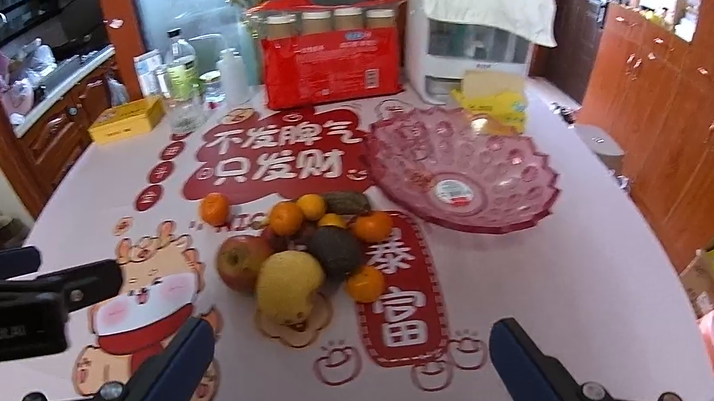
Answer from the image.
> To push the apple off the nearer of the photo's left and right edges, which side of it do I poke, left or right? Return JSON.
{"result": "right"}
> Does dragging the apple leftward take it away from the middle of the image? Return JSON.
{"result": "yes"}
